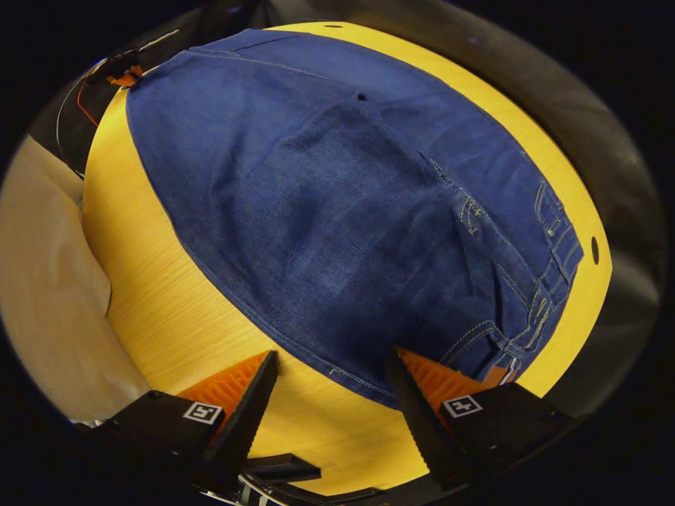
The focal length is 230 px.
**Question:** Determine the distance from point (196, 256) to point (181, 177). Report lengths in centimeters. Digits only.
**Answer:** 9.6

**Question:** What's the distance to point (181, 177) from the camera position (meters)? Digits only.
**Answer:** 0.169

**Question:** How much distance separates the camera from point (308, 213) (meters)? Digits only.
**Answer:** 0.169

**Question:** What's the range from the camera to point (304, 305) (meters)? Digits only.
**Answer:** 0.159

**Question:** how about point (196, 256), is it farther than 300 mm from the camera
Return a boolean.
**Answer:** false

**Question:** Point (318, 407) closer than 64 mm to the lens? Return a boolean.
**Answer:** false

